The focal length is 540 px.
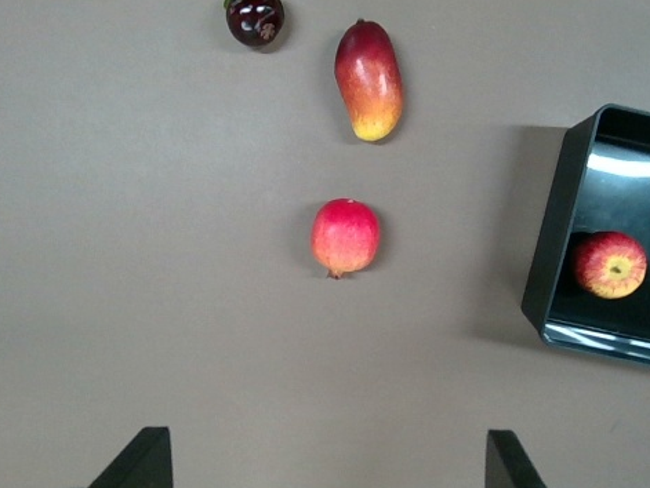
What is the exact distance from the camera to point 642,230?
59.2cm

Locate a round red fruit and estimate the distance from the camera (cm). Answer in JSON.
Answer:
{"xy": [347, 236], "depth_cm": 55.1}

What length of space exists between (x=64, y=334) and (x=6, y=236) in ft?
0.433

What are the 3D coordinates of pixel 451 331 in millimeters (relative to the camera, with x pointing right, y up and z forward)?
(150, -104, 622)

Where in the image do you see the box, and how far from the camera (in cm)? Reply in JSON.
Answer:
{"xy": [554, 229], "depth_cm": 54.7}

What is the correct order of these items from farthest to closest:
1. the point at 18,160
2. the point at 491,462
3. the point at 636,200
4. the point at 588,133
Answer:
the point at 18,160 > the point at 636,200 > the point at 588,133 > the point at 491,462

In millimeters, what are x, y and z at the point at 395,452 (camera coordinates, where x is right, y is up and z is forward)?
(86, -255, 642)

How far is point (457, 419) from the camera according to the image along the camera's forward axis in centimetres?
63.2

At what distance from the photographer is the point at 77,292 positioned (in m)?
0.648

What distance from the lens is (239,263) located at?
2.072 ft

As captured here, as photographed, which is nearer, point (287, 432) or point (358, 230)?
point (358, 230)

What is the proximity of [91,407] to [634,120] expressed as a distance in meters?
0.689

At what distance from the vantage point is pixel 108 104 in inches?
24.54

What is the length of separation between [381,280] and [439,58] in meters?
0.259

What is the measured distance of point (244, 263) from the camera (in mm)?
631

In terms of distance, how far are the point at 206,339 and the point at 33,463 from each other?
0.272 meters

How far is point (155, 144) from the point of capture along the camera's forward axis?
24.58 inches

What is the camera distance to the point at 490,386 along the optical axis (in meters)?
0.625

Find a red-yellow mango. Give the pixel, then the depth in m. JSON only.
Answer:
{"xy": [369, 79], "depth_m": 0.546}

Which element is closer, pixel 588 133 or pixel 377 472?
pixel 588 133

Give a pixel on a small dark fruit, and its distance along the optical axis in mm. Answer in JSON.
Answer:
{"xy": [254, 17], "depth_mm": 557}
